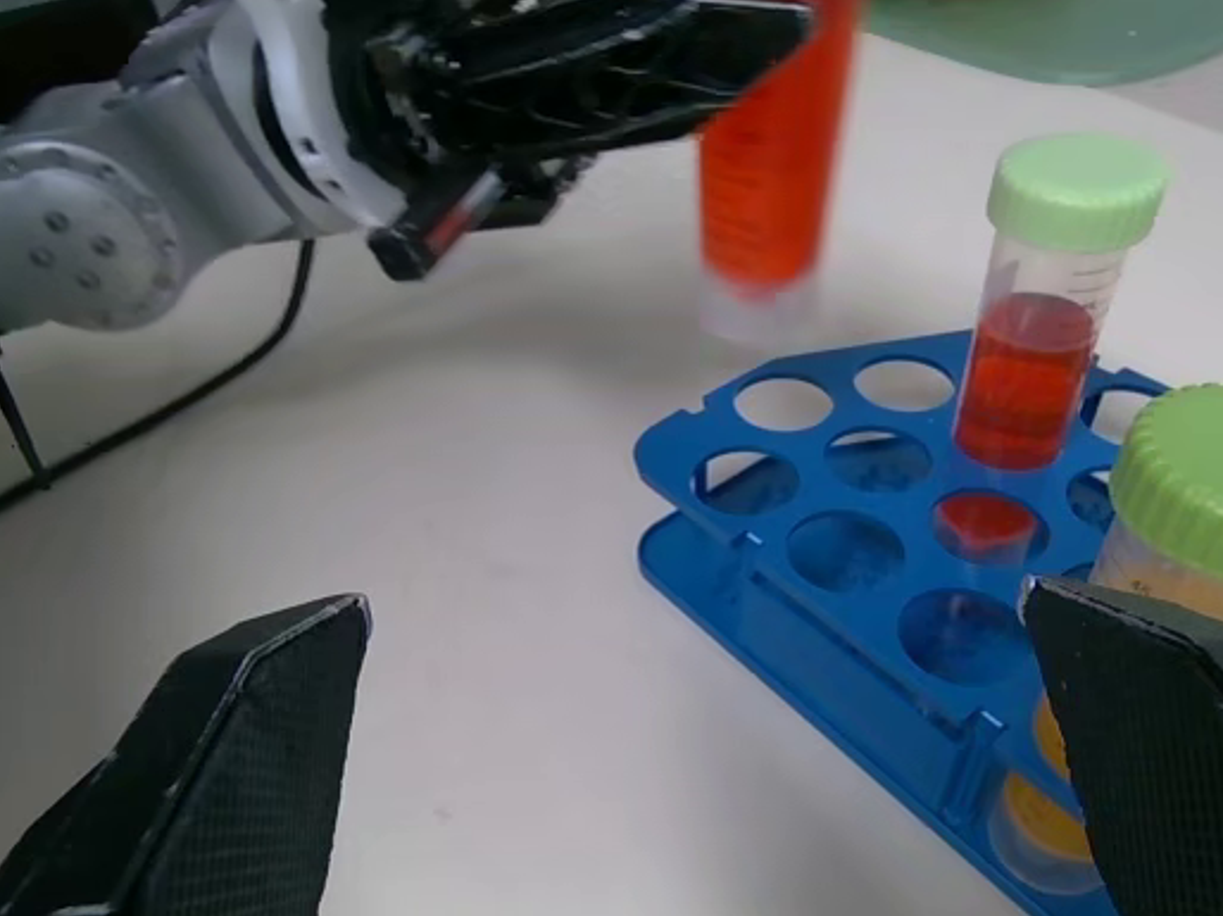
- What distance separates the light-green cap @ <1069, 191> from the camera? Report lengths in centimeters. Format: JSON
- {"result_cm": 19.7}
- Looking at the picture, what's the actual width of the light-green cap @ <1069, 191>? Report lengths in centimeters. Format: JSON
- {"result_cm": 3.4}
